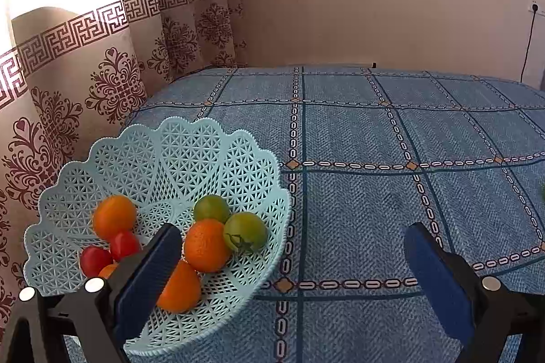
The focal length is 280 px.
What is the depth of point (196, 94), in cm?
42.0
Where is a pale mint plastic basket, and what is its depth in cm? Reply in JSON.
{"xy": [166, 167], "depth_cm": 25.6}
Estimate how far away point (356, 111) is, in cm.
36.3
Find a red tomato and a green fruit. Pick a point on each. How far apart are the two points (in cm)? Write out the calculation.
Red tomato: pixel (124, 244), depth ≈ 17.9 cm
Green fruit: pixel (244, 230), depth ≈ 16.7 cm
Gap in the image plane ≈ 10.3 cm
Depth gap = 17.9 - 16.7 = 1.2 cm
Straight-line distance = sqrt(gap in the image plane^2 + depth gap^2) = sqrt(10.3^2 + 1.2^2) = 10.4 cm
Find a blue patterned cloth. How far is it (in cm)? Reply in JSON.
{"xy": [339, 349], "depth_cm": 14.0}
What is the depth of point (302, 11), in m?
1.102
